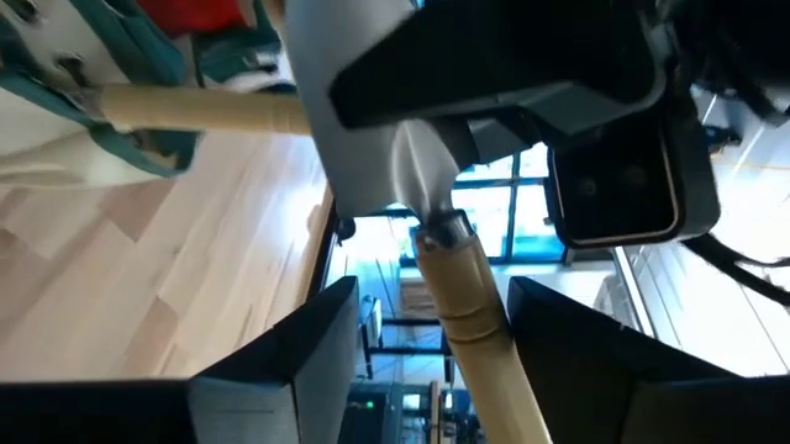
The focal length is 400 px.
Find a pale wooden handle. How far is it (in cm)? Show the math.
Location: (457, 269)
Endpoints: (454, 355), (508, 334)
Size in the image = √((508 - 454)² + (355 - 334)²) = 58 px
Actual size ≈ 1.4 cm
Depth = focal length × actual size / size in the image = 400 × 1.4 / 58 = 9.7 cm
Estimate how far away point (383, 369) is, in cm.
385.1
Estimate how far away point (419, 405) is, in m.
3.120
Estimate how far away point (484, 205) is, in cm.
496.0
